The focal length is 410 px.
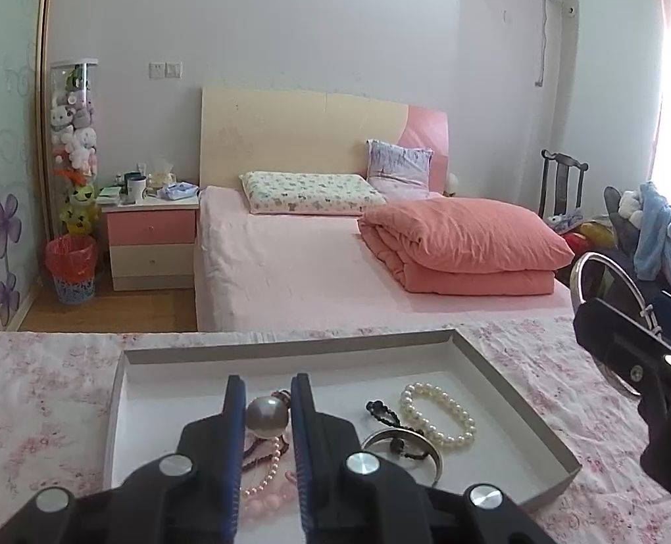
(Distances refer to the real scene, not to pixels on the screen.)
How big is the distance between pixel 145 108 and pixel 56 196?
2.211ft

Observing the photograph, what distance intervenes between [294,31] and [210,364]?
2139 millimetres

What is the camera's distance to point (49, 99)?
61.15 inches

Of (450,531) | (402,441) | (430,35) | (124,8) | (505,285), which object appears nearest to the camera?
(450,531)

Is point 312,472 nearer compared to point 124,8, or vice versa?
point 312,472

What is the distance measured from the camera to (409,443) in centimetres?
29.6

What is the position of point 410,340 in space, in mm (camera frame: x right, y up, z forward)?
(77, -67, 399)

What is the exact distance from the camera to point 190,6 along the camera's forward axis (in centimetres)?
169.2

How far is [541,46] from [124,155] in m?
3.030

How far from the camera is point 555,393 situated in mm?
385

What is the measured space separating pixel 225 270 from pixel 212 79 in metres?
1.248

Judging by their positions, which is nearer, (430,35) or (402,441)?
(402,441)

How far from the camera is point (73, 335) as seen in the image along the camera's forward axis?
350 mm

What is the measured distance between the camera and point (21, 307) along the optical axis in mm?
1446

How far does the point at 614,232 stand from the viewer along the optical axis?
1871 mm

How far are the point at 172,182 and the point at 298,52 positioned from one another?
0.999 m

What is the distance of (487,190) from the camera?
2.807m

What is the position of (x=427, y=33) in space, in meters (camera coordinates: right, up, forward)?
(0.635, 1.486, 2.179)

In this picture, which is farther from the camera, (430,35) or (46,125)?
(430,35)

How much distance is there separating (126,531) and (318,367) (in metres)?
0.317

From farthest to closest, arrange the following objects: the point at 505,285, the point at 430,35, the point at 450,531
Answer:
the point at 430,35, the point at 505,285, the point at 450,531

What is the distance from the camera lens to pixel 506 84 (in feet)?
8.237

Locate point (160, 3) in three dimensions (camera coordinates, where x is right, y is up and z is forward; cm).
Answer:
(-83.8, 143.1, 162.7)
